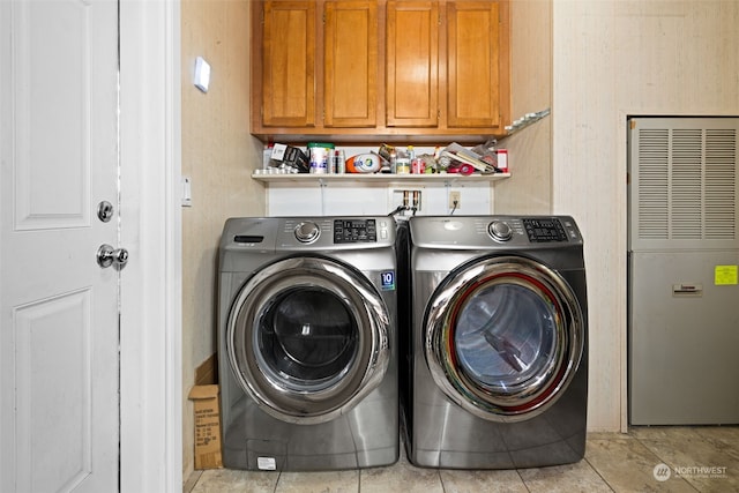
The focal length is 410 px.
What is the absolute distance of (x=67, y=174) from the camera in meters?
1.10

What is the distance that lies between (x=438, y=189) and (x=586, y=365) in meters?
1.41

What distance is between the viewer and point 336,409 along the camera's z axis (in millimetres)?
1503

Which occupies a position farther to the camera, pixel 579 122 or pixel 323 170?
pixel 323 170

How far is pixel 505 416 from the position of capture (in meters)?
1.51

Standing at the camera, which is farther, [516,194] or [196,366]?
[516,194]

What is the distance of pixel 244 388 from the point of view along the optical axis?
1.51 metres

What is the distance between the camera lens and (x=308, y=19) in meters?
2.34

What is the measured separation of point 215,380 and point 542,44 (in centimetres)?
218

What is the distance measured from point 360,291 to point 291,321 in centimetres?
32

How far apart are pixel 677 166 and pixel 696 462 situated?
1.28 meters

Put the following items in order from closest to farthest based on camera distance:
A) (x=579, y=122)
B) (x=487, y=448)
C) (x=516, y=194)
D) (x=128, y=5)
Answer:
(x=128, y=5)
(x=487, y=448)
(x=579, y=122)
(x=516, y=194)

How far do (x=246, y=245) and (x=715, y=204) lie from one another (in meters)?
2.13

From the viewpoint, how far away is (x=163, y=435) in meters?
1.36

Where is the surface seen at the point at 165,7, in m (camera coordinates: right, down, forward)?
(-0.68, -0.79, 1.36)

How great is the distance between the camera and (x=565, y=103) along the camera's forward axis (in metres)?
1.88

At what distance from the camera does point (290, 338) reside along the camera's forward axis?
160 cm

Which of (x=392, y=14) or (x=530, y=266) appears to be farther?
(x=392, y=14)

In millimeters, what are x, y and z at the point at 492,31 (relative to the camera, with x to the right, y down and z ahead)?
(708, -1237, 2354)

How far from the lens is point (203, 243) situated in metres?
1.67

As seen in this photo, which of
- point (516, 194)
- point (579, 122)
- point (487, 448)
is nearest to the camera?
point (487, 448)

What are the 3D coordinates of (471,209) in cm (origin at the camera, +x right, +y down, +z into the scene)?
(67, -24, 266)

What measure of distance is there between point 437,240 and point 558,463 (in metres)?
0.99
